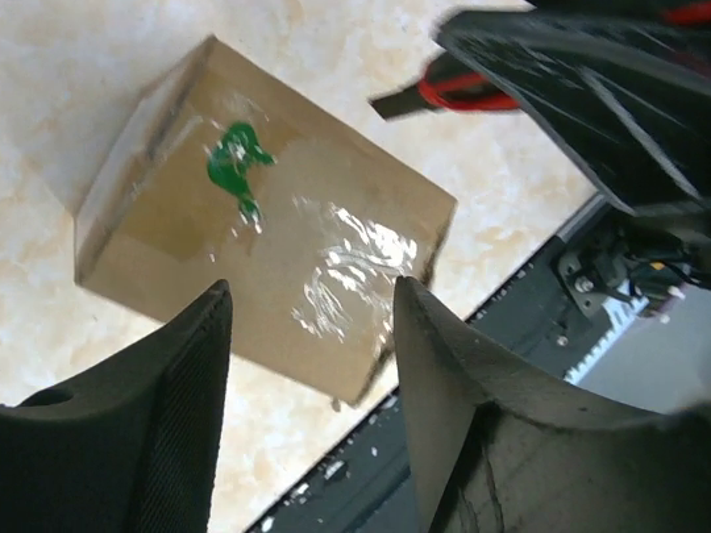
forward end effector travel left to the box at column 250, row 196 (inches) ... 2
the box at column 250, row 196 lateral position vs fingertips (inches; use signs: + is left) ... 1
